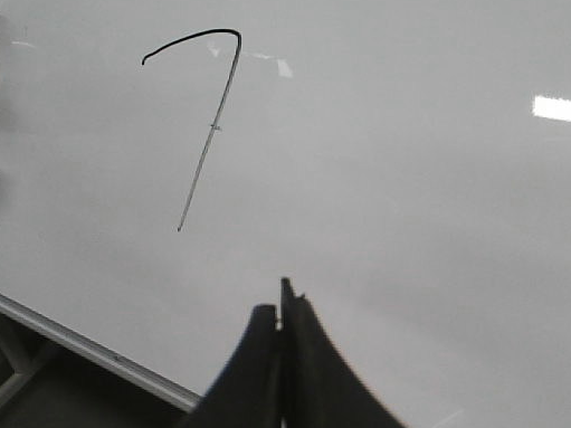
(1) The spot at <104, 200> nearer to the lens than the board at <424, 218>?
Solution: no
